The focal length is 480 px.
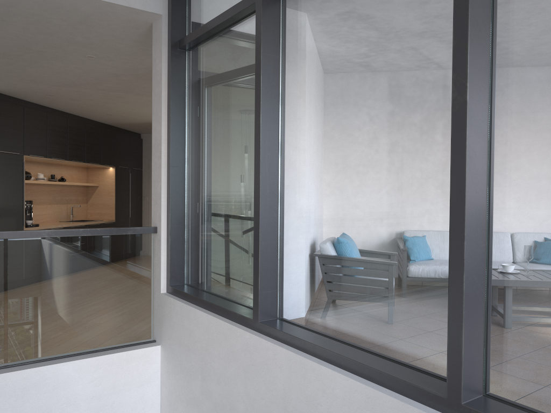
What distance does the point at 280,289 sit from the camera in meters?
2.64

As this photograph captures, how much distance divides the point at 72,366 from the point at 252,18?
8.50ft

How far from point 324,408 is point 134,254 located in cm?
205

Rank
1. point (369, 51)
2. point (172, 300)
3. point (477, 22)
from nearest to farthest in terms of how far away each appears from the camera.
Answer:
point (477, 22)
point (369, 51)
point (172, 300)

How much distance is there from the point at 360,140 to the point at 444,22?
0.59 m

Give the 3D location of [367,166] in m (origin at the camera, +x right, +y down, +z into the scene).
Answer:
(0.40, -0.18, 2.11)

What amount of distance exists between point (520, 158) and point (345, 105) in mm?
873

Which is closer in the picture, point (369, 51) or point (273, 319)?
point (369, 51)

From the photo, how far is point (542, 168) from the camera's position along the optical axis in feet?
4.90

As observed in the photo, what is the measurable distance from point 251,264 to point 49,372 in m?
1.59

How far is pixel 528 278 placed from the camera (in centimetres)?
153

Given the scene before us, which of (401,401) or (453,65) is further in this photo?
(401,401)

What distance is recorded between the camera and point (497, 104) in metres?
1.61

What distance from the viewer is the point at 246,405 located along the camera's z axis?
262cm

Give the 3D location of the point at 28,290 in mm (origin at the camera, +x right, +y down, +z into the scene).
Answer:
(-1653, 561, 3198)

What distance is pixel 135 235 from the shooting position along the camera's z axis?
361cm

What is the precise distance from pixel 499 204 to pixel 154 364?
287 centimetres

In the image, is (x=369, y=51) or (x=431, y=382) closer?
(x=431, y=382)

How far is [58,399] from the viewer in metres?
3.22

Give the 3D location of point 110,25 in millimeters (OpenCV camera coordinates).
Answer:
(-1317, -1450, 3811)

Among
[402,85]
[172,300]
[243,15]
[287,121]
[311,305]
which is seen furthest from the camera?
[172,300]

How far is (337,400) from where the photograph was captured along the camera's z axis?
202 cm

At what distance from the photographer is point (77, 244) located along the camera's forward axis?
3370mm
